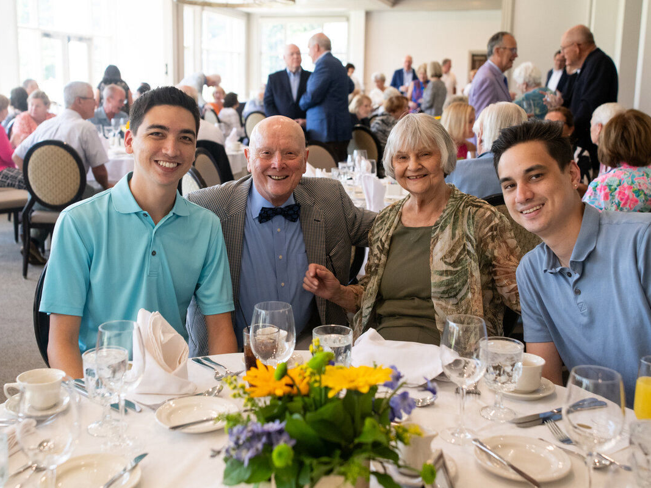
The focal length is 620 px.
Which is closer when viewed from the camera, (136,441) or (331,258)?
(136,441)

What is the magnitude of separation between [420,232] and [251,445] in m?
1.56

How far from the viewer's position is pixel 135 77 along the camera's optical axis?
13.8m

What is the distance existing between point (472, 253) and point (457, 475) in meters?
1.13

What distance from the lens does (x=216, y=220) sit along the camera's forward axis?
2027 millimetres

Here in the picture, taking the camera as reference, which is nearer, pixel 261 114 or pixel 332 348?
pixel 332 348

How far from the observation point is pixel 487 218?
84.3 inches

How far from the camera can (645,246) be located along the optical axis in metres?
1.53

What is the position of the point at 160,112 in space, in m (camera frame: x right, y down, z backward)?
(-0.51, -0.41, -1.94)

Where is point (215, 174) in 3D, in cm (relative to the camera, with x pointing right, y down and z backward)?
(-73, -46, -414)

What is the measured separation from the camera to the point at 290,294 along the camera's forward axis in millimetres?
2330

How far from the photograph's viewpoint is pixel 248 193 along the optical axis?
236 centimetres

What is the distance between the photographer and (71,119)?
5.18m

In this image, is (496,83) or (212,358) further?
(496,83)

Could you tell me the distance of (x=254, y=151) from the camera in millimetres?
2307

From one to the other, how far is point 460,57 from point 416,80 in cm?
505

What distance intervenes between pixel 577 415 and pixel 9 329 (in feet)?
12.5

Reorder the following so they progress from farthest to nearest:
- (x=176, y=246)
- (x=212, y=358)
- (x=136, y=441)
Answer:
(x=176, y=246) > (x=212, y=358) > (x=136, y=441)

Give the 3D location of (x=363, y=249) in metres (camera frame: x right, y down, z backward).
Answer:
(0.17, 0.03, -2.75)

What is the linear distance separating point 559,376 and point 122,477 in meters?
1.23

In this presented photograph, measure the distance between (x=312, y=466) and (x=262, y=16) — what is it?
19.9 m

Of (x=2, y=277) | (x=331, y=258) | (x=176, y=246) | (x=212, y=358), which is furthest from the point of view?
(x=2, y=277)

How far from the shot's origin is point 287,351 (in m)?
1.34
